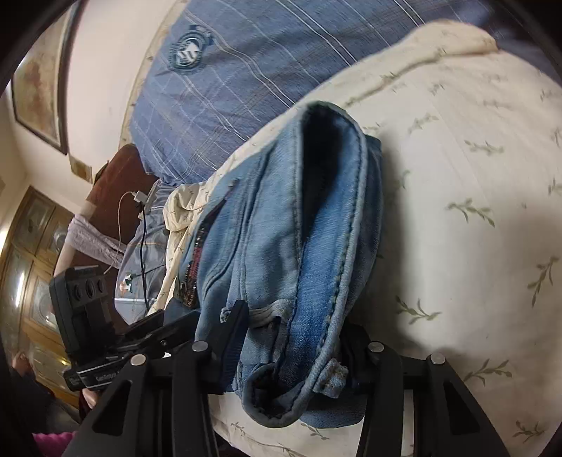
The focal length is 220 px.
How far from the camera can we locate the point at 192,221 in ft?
1.780

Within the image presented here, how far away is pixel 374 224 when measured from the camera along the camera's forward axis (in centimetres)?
10.5

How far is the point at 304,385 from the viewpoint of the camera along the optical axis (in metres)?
0.078

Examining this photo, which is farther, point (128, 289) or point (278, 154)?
point (128, 289)

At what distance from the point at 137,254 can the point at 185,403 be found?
0.699m

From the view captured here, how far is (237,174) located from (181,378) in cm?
15.2

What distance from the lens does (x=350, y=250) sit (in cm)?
9.3

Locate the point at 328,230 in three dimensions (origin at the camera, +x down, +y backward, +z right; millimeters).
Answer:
(-8, -103, 21)

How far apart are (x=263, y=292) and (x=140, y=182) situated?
1197 mm

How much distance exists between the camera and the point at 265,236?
0.119 meters

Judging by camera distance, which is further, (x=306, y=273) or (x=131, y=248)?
(x=131, y=248)

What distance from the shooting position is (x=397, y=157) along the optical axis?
0.127m

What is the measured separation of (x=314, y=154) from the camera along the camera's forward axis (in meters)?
0.123

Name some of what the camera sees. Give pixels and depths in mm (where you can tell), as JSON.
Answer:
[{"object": "pants", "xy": [292, 246], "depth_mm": 112}, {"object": "wooden cabinet", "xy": [28, 264]}]

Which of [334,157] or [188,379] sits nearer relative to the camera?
[188,379]

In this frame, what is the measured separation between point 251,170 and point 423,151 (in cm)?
12.3

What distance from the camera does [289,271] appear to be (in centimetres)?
11.1

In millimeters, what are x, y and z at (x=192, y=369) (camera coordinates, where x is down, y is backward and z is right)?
(45, -66, -34)
